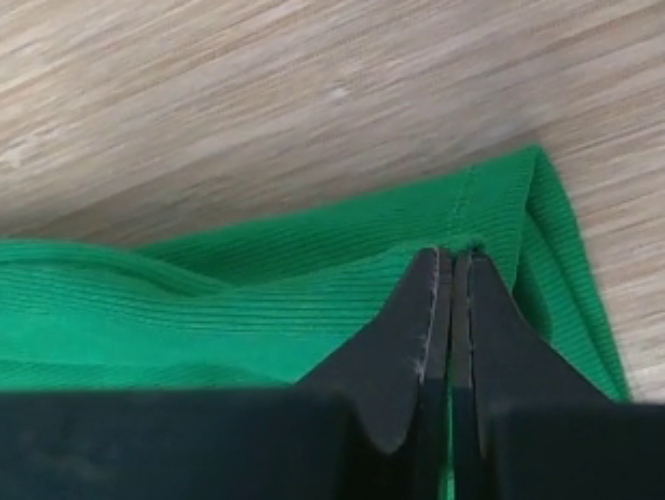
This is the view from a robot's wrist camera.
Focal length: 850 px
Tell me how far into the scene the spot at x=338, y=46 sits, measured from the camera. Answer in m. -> 0.205
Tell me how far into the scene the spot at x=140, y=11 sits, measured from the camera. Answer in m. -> 0.224
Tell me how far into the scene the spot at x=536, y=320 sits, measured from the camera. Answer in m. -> 0.197
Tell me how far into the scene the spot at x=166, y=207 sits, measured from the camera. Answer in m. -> 0.238
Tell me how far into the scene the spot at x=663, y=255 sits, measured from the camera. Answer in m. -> 0.188
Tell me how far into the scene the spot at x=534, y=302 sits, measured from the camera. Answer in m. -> 0.196
